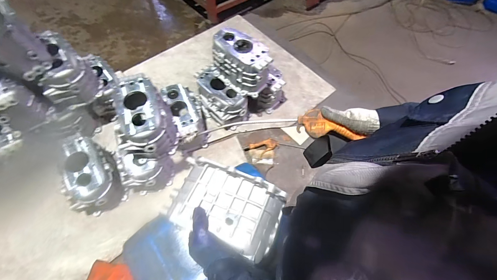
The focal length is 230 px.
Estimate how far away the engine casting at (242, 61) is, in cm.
95.6
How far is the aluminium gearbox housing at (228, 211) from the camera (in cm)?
53.8
